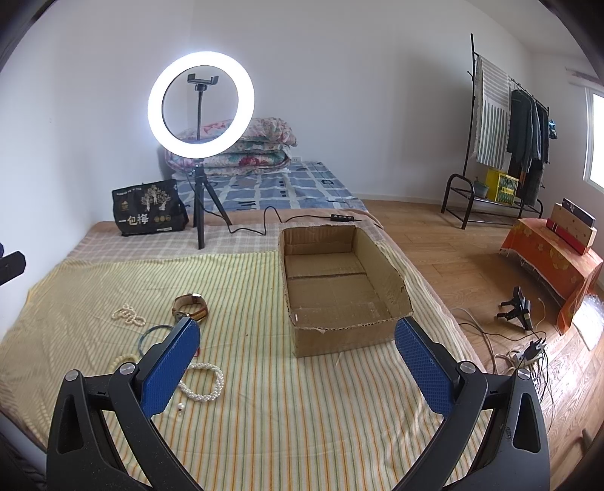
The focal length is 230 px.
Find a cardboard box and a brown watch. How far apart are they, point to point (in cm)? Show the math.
Cardboard box: pixel (347, 297), depth ≈ 37.9 cm
Brown watch: pixel (191, 299), depth ≈ 35.8 cm
Gap across the image ≈ 26.1 cm
Depth gap = 37.9 - 35.8 = 2.1 cm
Total distance = √(gap across the image² + depth gap²) = √(26.1² + 2.1²) = 26.2 cm
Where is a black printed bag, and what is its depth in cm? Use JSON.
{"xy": [143, 208], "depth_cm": 55.3}
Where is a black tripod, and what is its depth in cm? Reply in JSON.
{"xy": [202, 85], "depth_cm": 37.6}
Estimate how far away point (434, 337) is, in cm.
29.9
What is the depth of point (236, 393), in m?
0.234
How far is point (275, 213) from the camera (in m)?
0.701
